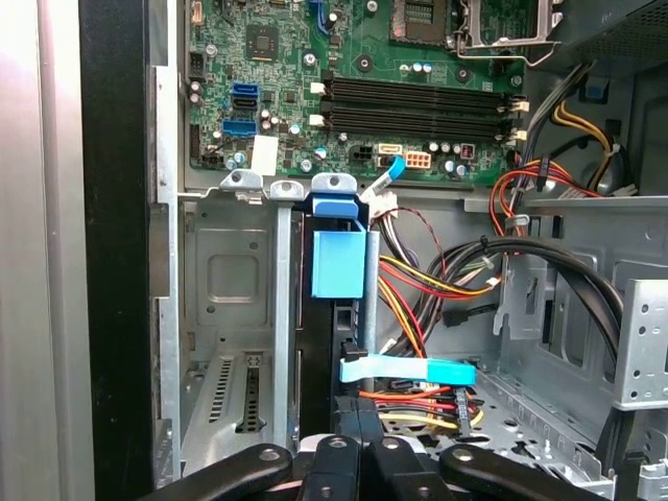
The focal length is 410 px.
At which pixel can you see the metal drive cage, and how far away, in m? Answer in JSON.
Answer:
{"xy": [224, 282], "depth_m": 0.310}

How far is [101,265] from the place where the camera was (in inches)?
5.19

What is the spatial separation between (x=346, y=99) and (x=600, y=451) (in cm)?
25.9

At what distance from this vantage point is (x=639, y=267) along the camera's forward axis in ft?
0.709

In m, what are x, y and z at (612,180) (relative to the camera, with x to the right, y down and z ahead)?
(0.234, -0.064, 0.344)

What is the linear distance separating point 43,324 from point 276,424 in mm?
227

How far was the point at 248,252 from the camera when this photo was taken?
12.20 inches

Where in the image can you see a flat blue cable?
(407, 368)

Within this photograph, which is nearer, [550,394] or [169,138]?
[169,138]

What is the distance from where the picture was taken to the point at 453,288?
26.0cm

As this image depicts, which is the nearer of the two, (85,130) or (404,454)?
(404,454)

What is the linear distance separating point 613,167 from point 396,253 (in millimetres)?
209

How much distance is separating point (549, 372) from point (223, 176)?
10.52 inches

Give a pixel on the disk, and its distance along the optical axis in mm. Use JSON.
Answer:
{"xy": [334, 355], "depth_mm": 170}

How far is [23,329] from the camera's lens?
0.964 feet

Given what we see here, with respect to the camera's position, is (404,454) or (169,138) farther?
(169,138)

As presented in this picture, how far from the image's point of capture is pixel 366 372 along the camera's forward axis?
160 millimetres

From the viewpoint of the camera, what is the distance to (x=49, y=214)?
288 millimetres

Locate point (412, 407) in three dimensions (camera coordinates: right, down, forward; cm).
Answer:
(3.3, 6.4, 17.5)

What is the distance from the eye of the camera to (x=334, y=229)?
0.533 feet
